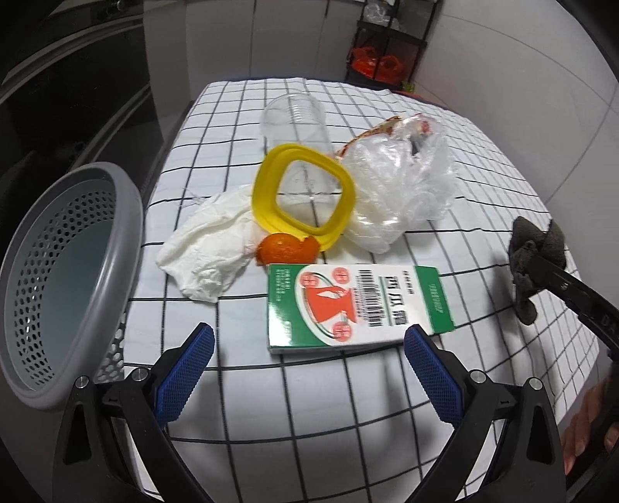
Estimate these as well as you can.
Prompt: is the point at x=196, y=250 closer than 8 inches to the camera
Write 1 for yes and 0 for no.
Response: 1

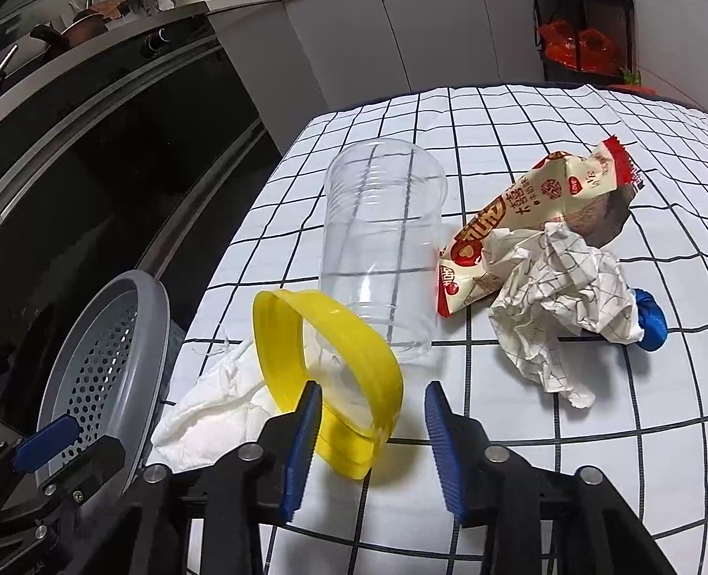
Prompt: is the point at x=130, y=252 closer than 10 inches to the camera
Write 1 for yes and 0 for no.
Response: 0

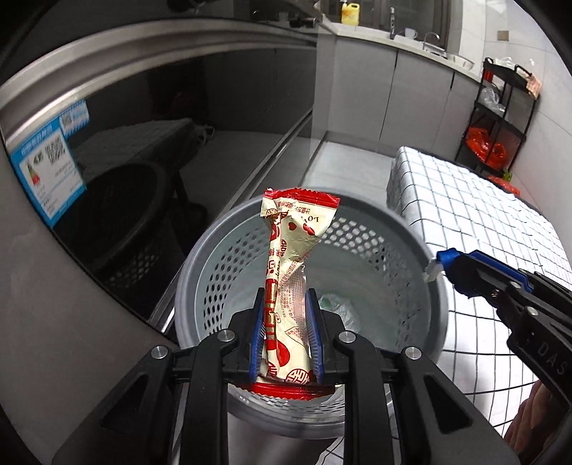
Prompt: is the point at x=305, y=396 closer than 5.1 inches to the camera
Write 1 for yes and 0 for no.
Response: 1

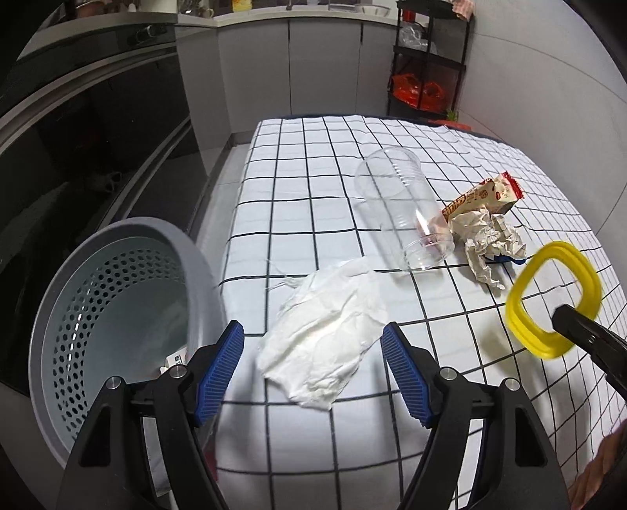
Prompt: is the point at x=339, y=101 closer than 20 inches to the camera
Write 1 for yes and 0 for no.
Response: 0

